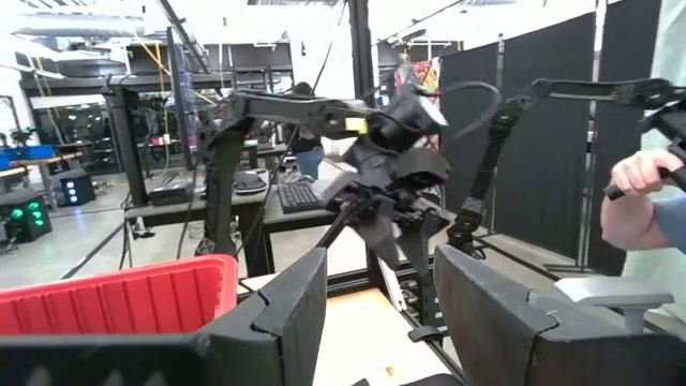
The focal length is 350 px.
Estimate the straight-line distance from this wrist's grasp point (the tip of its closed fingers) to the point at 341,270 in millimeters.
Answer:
746

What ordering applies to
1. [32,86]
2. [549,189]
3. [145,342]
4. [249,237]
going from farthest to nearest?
1. [32,86]
2. [549,189]
3. [249,237]
4. [145,342]

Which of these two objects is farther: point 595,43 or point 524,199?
point 524,199

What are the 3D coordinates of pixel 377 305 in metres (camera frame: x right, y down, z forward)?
(0.068, 0.230, 0.735)

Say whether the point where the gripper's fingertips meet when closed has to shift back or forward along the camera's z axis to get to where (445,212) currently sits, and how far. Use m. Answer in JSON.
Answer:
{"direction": "forward", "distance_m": 0.366}

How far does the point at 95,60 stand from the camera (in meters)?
4.634

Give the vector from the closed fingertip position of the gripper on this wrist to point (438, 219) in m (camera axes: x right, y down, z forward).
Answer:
(0.111, 0.011, 0.342)

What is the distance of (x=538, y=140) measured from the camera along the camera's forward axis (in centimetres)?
257.6

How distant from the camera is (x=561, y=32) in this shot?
2.239m

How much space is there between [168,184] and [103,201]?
4.856 m

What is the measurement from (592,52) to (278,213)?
2126 millimetres

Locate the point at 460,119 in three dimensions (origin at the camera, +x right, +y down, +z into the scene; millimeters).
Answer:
(1073, -720, 3243)

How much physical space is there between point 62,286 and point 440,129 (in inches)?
21.24

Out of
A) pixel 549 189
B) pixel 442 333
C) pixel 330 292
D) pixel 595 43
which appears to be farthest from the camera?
pixel 549 189

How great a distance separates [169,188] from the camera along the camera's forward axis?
1142mm

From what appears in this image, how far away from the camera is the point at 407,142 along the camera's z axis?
0.447m

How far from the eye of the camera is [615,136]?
2043 millimetres

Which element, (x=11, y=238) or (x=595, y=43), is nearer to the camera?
(x=595, y=43)

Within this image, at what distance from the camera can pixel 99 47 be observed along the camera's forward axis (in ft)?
15.302

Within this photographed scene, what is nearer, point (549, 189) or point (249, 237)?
point (249, 237)

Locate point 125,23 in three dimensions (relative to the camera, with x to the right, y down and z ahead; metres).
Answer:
(-2.666, -2.103, 4.164)

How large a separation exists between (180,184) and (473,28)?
15.168 ft

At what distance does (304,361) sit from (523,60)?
9.751ft

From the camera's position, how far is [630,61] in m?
1.875

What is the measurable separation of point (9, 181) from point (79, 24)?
2003 millimetres

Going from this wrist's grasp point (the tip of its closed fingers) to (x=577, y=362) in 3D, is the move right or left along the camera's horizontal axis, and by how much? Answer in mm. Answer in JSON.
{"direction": "right", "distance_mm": 22}

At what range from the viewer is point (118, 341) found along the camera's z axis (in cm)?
3.5
